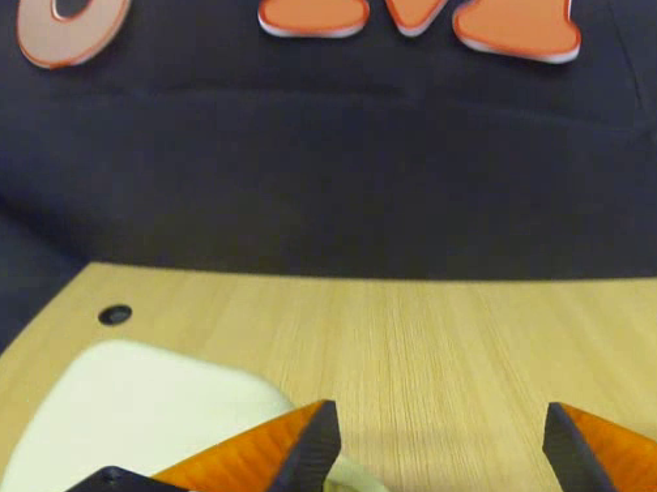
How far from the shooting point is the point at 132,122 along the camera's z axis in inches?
20.13

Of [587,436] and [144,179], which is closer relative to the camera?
[587,436]

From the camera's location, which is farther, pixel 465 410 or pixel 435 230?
pixel 435 230

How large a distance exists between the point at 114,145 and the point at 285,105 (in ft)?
0.90

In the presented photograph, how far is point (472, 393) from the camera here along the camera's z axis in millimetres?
396

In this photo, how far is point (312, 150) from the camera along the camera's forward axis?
0.51 metres

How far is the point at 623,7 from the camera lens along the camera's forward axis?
0.29 meters

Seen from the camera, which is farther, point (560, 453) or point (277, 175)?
point (277, 175)

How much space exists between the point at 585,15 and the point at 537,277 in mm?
418

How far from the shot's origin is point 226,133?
507mm

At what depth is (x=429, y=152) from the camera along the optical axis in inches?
19.11

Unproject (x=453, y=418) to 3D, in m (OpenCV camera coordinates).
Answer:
(0.114, 0.196, 0.368)

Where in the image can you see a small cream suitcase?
(133, 409)

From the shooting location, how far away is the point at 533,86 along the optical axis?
400 mm

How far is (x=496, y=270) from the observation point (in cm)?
55.6

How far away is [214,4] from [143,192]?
0.32 meters

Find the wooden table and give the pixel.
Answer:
[459, 342]

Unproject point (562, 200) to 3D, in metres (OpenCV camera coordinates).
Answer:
(0.303, -0.068, 0.481)

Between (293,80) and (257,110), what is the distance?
61mm
